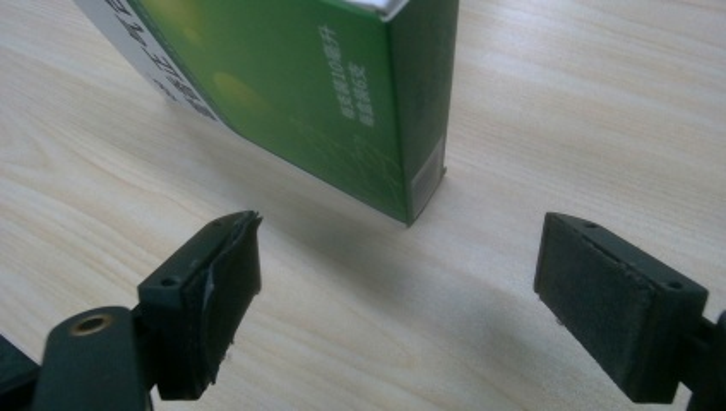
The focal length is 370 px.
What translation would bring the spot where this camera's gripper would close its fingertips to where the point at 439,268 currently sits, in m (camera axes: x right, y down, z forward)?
(0.019, 0.016, 0.021)

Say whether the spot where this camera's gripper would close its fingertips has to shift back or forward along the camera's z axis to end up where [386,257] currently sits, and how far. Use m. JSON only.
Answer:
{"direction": "forward", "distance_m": 0.026}

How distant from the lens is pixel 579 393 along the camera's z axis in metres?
0.11

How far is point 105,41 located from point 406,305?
9.02 inches

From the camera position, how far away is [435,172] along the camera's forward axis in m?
0.13

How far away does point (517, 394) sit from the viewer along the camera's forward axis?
0.11 metres

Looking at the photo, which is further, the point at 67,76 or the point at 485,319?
the point at 67,76

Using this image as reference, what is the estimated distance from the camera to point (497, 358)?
11.9 cm

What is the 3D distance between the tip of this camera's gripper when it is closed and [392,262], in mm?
29

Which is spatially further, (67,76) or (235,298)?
(67,76)

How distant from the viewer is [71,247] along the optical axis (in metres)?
0.16

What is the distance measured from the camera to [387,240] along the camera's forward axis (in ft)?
0.46

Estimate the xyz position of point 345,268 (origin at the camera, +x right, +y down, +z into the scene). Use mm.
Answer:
(-6, 23, 138)

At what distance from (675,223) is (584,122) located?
0.05 metres

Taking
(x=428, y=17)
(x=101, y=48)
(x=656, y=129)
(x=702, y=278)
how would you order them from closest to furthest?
(x=428, y=17)
(x=702, y=278)
(x=656, y=129)
(x=101, y=48)

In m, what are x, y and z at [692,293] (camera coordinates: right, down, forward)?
(0.053, 0.014, 0.060)

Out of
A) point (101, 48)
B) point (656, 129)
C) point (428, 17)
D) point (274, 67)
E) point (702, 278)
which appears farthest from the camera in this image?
point (101, 48)

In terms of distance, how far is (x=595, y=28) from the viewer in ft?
0.56

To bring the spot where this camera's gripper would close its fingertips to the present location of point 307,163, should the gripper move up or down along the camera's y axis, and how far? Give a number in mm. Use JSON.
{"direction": "up", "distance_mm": 23}

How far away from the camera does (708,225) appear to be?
12.8cm

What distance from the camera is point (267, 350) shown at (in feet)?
0.42

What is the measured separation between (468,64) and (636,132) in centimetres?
7.4

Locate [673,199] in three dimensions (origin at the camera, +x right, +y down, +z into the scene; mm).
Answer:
(112, -2, 133)

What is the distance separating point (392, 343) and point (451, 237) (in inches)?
1.71

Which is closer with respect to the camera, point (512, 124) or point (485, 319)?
point (485, 319)

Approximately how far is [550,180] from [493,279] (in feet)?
0.15

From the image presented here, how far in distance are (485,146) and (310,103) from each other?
0.271ft
